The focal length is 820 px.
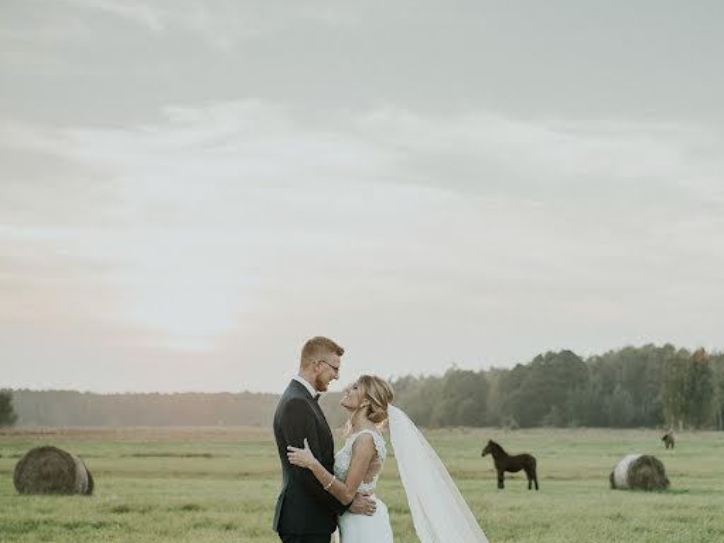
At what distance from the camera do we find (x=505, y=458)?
31587 millimetres

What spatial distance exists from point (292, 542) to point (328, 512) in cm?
37

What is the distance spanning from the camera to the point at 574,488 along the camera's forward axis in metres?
29.1

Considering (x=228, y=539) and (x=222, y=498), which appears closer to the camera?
(x=228, y=539)

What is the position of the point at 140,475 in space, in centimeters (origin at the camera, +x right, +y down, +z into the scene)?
(-981, 924, 3777)

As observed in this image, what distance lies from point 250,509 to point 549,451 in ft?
135

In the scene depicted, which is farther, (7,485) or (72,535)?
(7,485)

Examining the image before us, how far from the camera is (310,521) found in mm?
6665

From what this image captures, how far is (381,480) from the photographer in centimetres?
3410

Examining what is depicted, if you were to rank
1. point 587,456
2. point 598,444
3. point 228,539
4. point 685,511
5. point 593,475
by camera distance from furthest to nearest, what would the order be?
point 598,444 > point 587,456 > point 593,475 > point 685,511 > point 228,539

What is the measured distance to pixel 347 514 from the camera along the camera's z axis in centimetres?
704

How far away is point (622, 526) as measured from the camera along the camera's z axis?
17.1 meters

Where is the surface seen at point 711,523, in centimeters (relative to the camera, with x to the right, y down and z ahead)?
(780, 565, 1723)

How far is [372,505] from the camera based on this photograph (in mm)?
6926

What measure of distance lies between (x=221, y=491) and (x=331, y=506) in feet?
75.3

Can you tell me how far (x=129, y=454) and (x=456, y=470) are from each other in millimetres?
24757

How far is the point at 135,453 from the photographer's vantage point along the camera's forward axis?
5692 cm

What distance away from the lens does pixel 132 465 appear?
146ft

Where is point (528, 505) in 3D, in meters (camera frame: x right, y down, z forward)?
(4.64, 6.58, 22.24)

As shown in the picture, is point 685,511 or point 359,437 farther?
point 685,511

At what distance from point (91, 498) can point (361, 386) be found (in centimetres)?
2058

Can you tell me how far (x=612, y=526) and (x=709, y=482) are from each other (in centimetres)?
1639

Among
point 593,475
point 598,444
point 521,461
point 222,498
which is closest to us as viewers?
point 222,498
